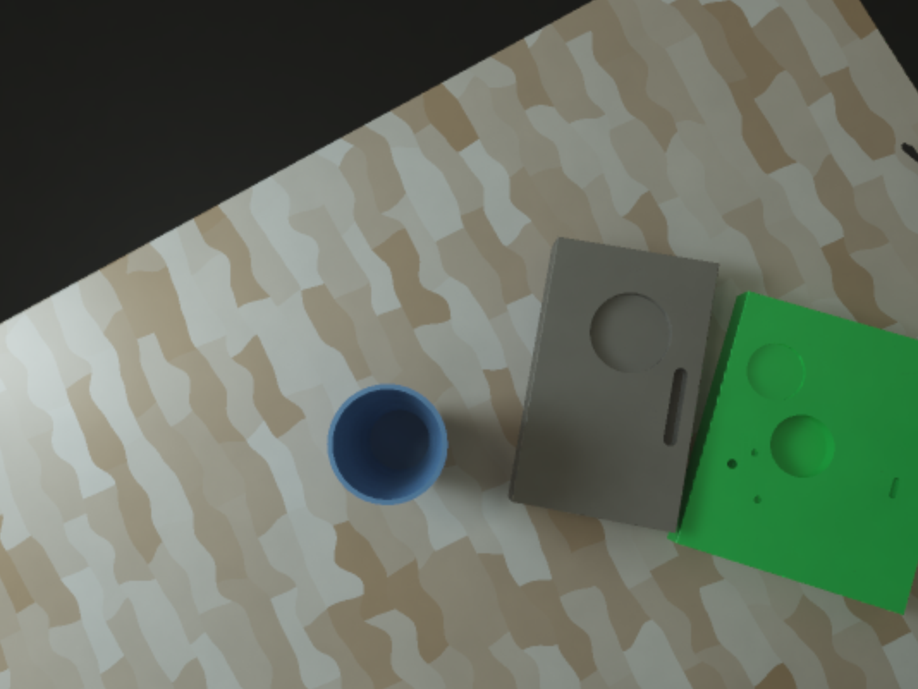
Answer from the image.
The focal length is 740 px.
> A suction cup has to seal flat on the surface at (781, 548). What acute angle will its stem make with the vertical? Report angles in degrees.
0
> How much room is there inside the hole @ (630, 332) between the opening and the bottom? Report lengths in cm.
0.7
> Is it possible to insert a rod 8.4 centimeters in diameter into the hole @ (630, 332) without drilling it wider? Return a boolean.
false
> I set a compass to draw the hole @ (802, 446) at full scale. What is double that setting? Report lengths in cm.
4.2
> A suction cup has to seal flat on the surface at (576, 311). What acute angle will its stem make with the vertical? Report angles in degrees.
0
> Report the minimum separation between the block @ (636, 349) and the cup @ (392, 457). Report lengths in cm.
5.5
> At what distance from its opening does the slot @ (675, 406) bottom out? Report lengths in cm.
1.0
